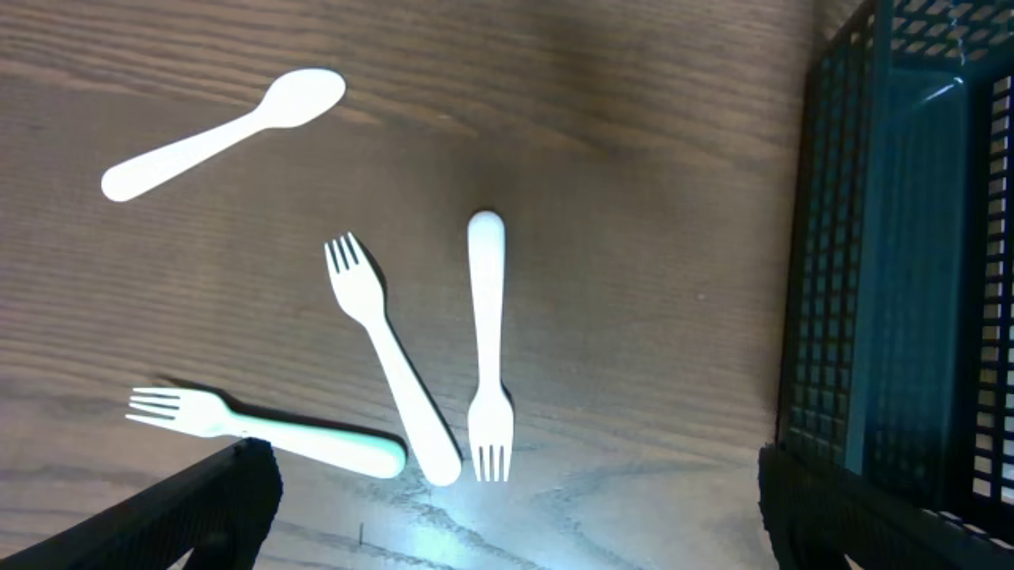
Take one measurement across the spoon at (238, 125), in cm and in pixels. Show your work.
Physical size: about 16.2 cm
Edges: (104, 193), (339, 76)
Size in the image = sqrt((339 - 104)^2 + (193 - 76)^2) = 263 px
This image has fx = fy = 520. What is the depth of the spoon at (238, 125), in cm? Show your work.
Distance = focal length * physical size / size in the image = 520 * 16.2 / 263 = 32.0 cm
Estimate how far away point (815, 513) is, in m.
0.077
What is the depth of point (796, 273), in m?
0.304
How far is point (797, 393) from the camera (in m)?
0.283
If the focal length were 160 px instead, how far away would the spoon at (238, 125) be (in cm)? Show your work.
Distance = focal length * physical size / size in the image = 160 * 16.2 / 263 = 9.9 cm
